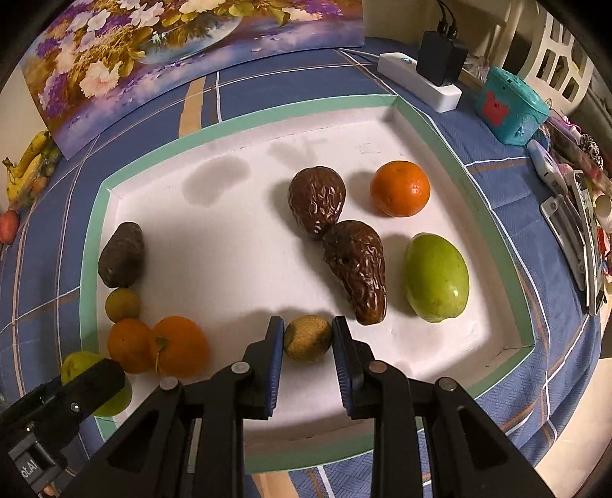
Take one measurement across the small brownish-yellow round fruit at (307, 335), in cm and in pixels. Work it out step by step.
Actual size ≈ 2.4 cm
Edge pixels: (307, 314), (307, 361)
Apparent size = 361 − 314 = 47 px
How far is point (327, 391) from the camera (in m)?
0.119
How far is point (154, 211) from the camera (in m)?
0.168
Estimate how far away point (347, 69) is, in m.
0.237
